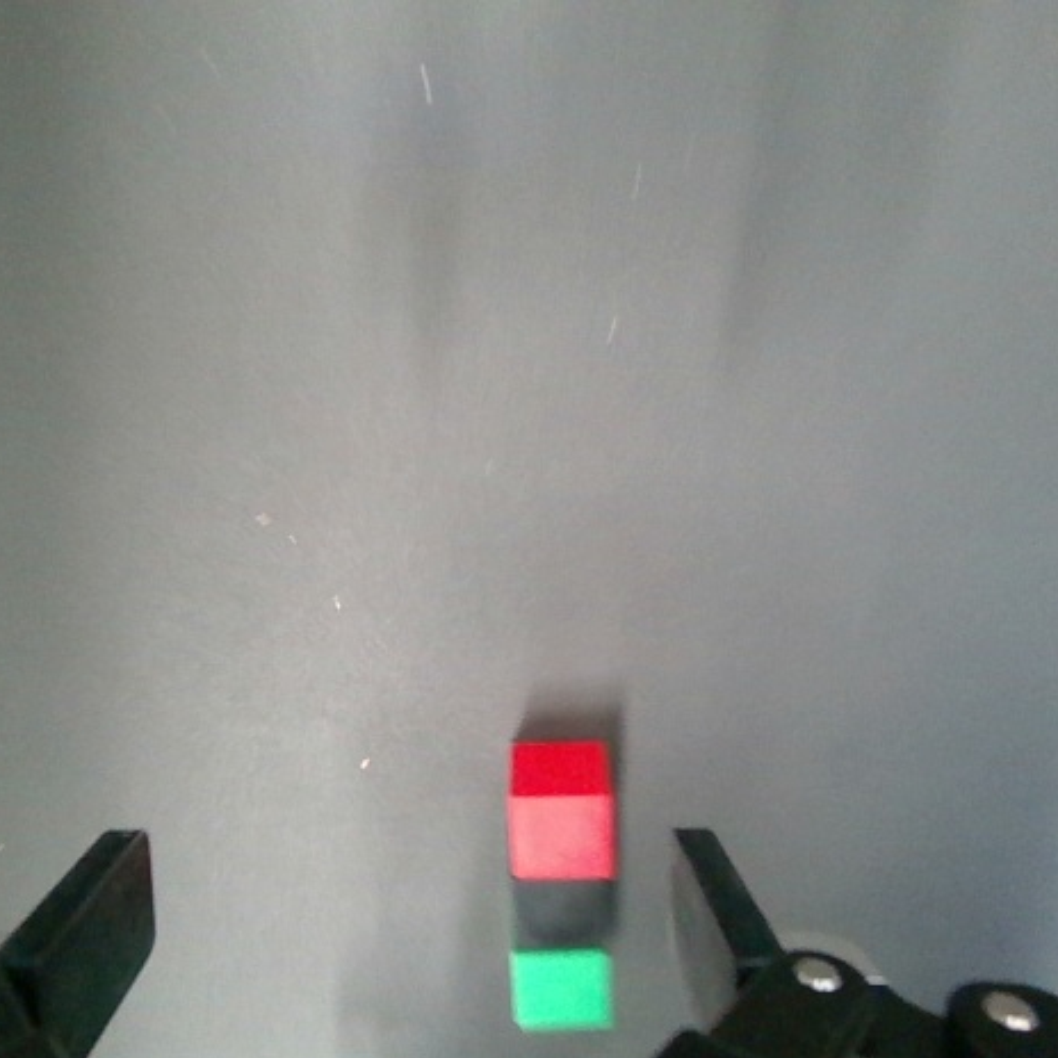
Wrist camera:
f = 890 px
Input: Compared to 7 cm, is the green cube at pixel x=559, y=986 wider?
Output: no
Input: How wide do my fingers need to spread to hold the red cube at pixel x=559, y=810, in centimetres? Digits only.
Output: 3.5
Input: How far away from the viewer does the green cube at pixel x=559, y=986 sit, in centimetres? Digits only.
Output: 31.7
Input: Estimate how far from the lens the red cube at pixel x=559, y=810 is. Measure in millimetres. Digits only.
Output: 292
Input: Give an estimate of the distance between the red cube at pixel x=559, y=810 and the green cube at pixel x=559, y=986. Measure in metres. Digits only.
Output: 0.076
